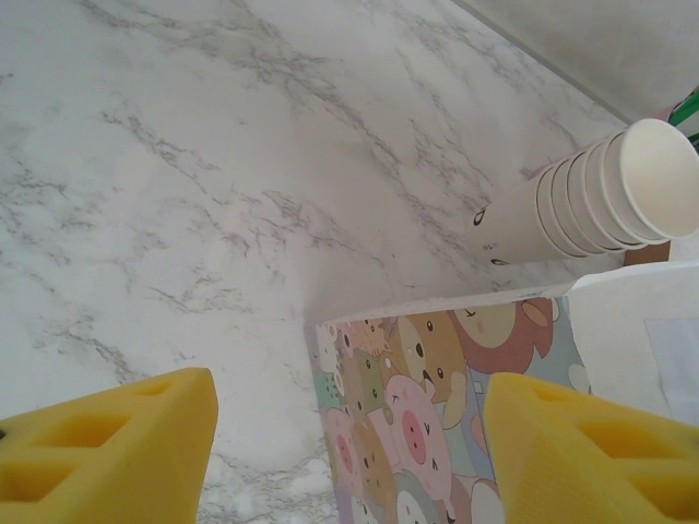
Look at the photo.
(1) How far does the camera sit from the spot at (215, 289) in metres? Reply in plain English.
Solution: Seen from the camera, the spot at (215, 289) lies at a depth of 0.348 m.
(2) Where along the depth axis is the spot at (650, 436), counting from the camera in metres? Reply in plain English.
Solution: In this image, the depth of the spot at (650, 436) is roughly 0.065 m.
(3) Is the spot at (569, 274) at a shallower depth than the spot at (162, 57)? (Y/N)
Solution: N
(4) I want to know how far the spot at (568, 38) is from the camera. Give it in metres. Reply in plain English.
Solution: The z-distance from the camera to the spot at (568, 38) is 0.548 m.
(5) What's the distance from my viewpoint to the spot at (129, 74) in metres? Reply in plain English.
Solution: The picture puts the spot at (129, 74) at a depth of 0.351 m.
(6) depth from camera for the spot at (114, 19)
Give it in metres. Reply in plain English.
Solution: Relative to the camera, the spot at (114, 19) sits at a depth of 0.355 m.
